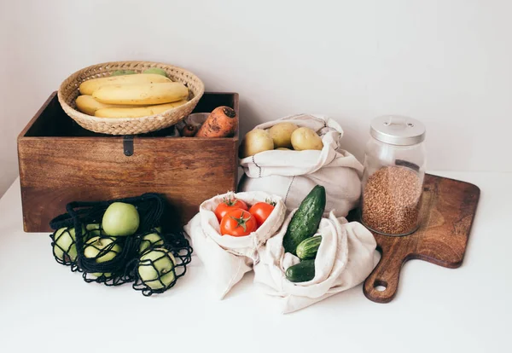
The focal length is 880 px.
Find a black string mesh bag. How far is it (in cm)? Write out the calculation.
Location: (128, 251)
Endpoints: (51, 234), (191, 253)
Span in the image = √((191 - 51)² + (253 - 234)²) = 141 px
True span ≈ 26.5 cm
Depth = focal length × true span / span in the image = 880 × 26.5 / 141 = 165.4 cm
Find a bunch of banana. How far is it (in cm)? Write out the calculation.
Location: (130, 95)
Endpoints: (76, 100), (188, 90)
Span in the image = √((188 - 76)² + (100 - 90)²) = 112 px
True span ≈ 22.3 cm
Depth = focal length × true span / span in the image = 880 × 22.3 / 112 = 175.2 cm
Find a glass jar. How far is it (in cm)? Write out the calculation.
Location: (393, 176)
Endpoints: (389, 234), (398, 116)
Span in the image = √((398 - 389)² + (234 - 116)²) = 118 px
True span ≈ 24.0 cm
Depth = focal length × true span / span in the image = 880 × 24.0 / 118 = 179.0 cm
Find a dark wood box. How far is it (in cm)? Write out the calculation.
Location: (113, 170)
Endpoints: (20, 169), (236, 159)
Span in the image = √((236 - 20)² + (169 - 159)²) = 216 px
True span ≈ 42.7 cm
Depth = focal length × true span / span in the image = 880 × 42.7 / 216 = 174.0 cm
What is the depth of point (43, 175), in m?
1.727
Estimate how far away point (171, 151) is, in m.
1.718
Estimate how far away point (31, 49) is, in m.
1.903
